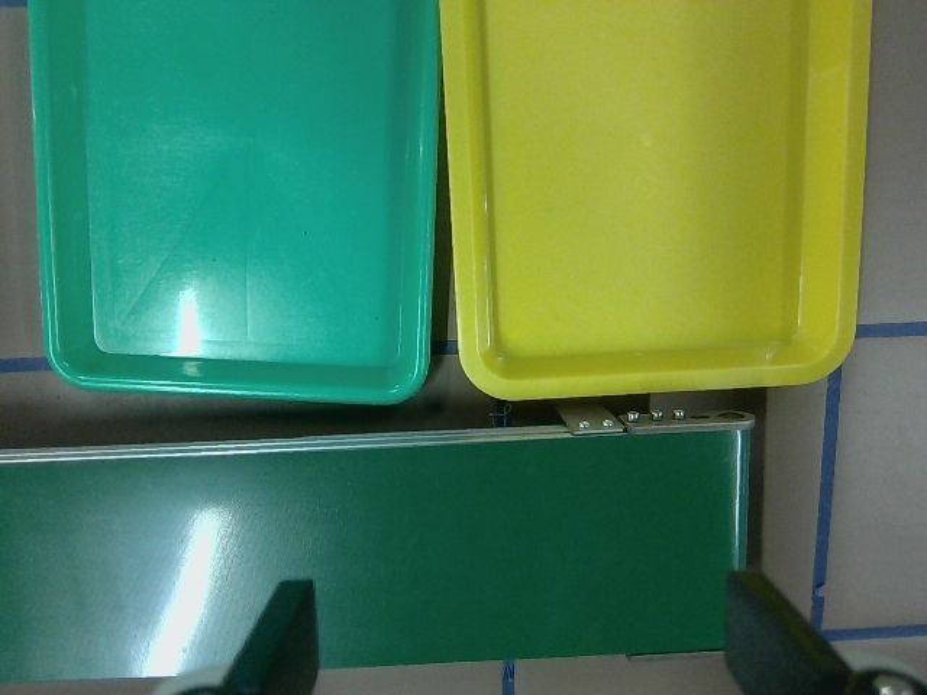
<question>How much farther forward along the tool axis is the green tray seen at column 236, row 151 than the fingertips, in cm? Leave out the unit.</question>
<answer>30.1</answer>
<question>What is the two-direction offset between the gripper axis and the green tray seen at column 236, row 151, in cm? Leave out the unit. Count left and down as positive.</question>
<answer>(+16.4, -15.4)</answer>
